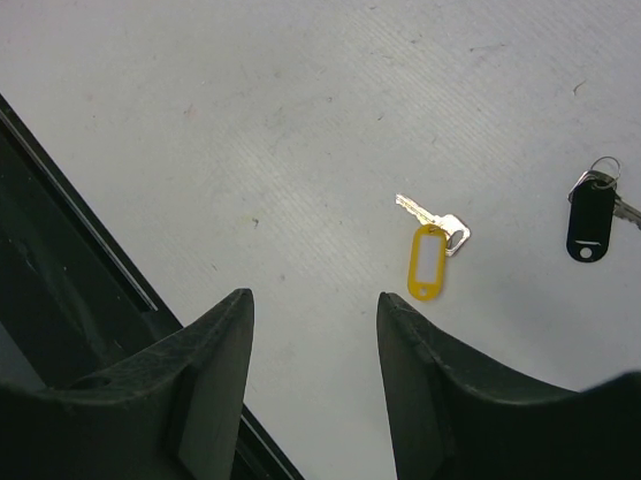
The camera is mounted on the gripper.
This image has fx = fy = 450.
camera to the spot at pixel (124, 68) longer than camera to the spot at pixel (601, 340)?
Yes.
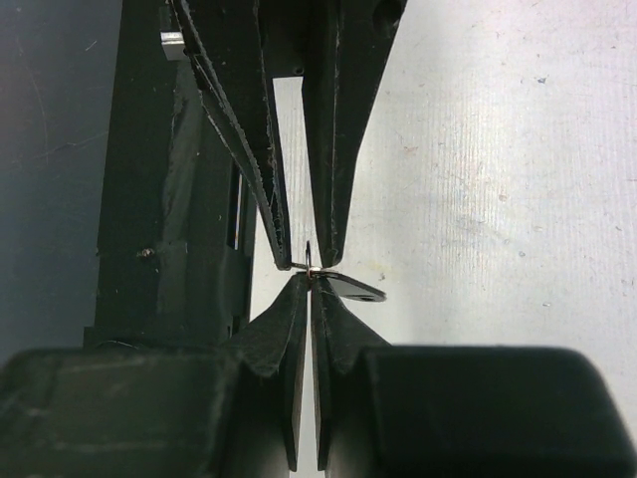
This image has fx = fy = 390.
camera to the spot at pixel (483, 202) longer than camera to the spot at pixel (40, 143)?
No.
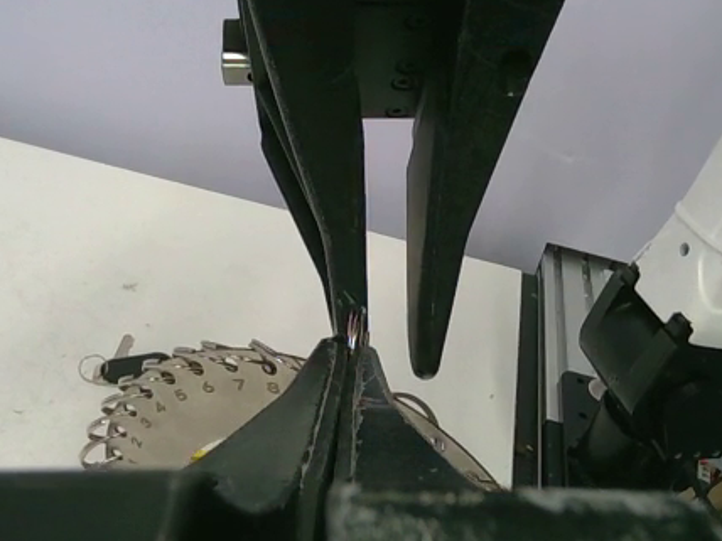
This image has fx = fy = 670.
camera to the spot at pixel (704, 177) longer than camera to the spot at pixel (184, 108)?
No.
